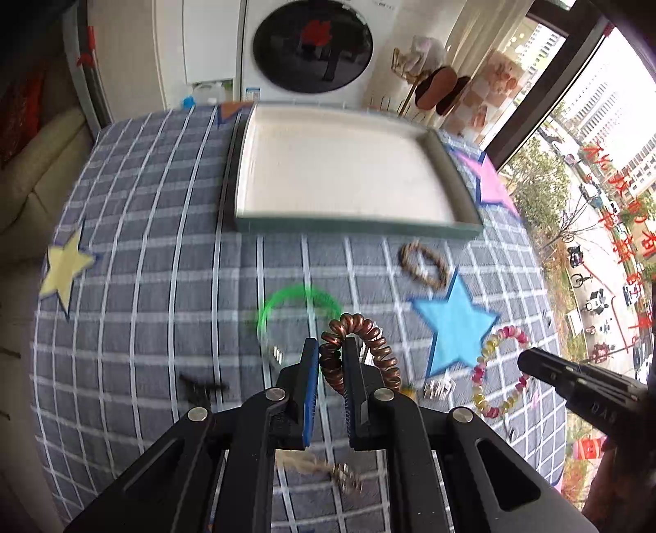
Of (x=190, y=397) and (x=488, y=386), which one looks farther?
(x=488, y=386)

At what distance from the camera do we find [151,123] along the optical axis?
0.914 feet

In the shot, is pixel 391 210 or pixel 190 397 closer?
pixel 190 397

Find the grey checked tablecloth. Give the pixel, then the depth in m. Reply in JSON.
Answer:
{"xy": [164, 254], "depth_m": 0.213}

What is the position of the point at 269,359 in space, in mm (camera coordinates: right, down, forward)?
(-51, 66, 200)

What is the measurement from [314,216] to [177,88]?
3.454 feet

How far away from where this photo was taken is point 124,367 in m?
0.164

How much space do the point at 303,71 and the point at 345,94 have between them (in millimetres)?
248

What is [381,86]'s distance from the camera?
0.942 metres

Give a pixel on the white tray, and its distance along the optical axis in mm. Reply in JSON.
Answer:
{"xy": [345, 172], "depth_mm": 296}

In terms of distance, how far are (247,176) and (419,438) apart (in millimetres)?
289

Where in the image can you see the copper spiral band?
(361,348)

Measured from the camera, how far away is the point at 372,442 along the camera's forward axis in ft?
0.206

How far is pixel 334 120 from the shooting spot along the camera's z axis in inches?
12.90

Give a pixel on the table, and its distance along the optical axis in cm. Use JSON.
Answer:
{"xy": [144, 287], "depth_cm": 19.6}

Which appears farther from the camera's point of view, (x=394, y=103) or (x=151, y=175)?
(x=394, y=103)

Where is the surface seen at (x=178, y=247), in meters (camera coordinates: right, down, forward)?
(-0.151, -0.033, 0.219)

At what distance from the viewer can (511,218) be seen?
0.362m

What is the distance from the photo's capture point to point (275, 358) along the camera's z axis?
0.201m

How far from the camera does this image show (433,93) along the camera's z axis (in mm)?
736

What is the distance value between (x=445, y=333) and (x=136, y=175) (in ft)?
1.389
